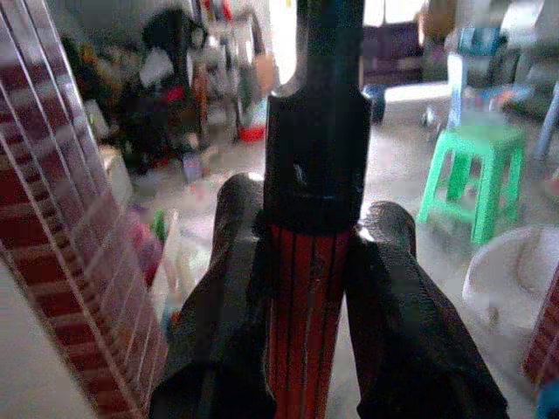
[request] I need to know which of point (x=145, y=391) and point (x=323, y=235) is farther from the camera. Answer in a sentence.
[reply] Point (x=145, y=391) is more distant.
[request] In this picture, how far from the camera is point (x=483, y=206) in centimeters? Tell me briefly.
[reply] Estimated at 134.3 cm.
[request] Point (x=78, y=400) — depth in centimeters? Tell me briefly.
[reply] Close to 50.9 cm.
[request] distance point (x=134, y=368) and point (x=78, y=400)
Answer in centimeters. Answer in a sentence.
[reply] That's roughly 9.0 cm.
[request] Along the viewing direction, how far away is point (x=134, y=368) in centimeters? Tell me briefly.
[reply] About 51.3 cm.
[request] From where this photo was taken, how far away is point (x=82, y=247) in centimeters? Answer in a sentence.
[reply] The depth is 42.3 cm.
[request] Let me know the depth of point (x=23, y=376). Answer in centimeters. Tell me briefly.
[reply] About 48.2 cm from the camera.
